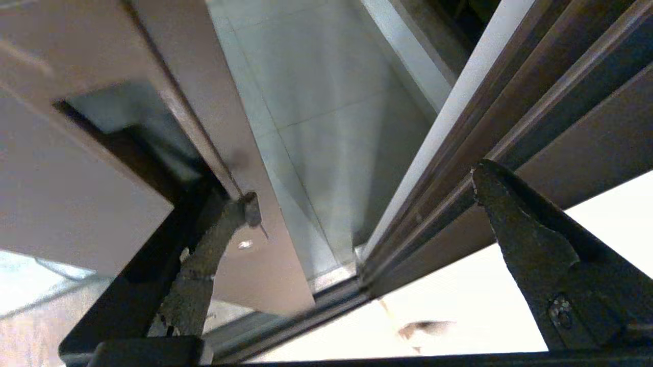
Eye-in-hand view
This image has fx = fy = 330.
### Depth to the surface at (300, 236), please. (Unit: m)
1.083 metres

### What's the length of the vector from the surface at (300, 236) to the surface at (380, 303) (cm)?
32.9 centimetres

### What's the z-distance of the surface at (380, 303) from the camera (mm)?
1001 millimetres

